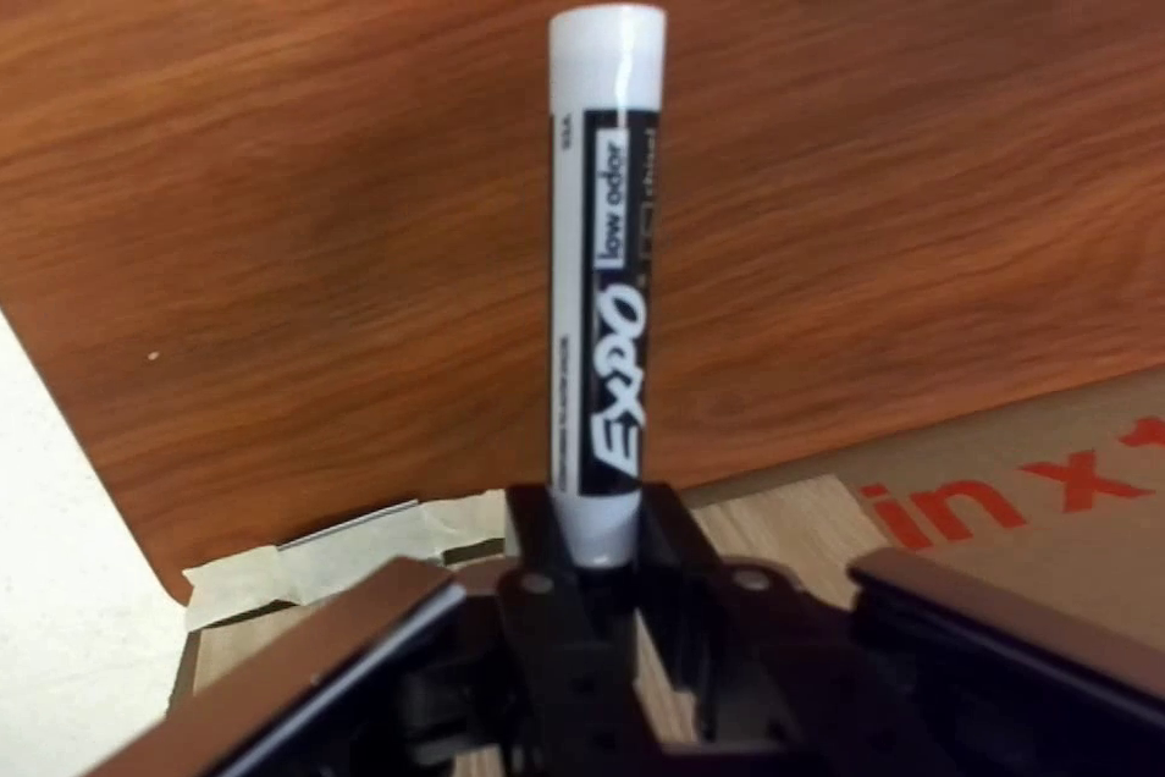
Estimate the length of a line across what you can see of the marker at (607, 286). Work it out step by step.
Physical size ≈ 1.5 cm
Edges: (551, 286), (650, 286)
Apparent size = 650 − 551 = 99 px
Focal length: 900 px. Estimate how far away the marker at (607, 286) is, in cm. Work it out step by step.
Depth = focal length × physical size / apparent size = 900 × 1.5 / 99 = 13.6 cm
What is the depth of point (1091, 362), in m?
0.271
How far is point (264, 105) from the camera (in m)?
0.223
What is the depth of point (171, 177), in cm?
23.2
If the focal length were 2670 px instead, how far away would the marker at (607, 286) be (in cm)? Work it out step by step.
Depth = focal length × physical size / apparent size = 2670 × 1.5 / 99 = 40.5 cm
